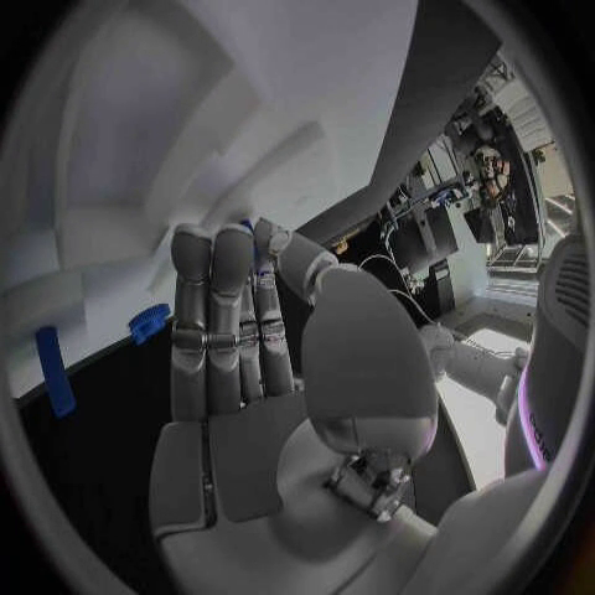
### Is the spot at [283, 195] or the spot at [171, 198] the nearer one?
The spot at [171, 198]

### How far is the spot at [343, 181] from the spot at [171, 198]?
156 mm

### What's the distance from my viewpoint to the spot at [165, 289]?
150 mm

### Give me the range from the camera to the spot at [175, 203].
64 mm

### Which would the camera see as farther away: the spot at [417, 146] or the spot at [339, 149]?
The spot at [417, 146]

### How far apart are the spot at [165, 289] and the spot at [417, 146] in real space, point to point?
317 mm

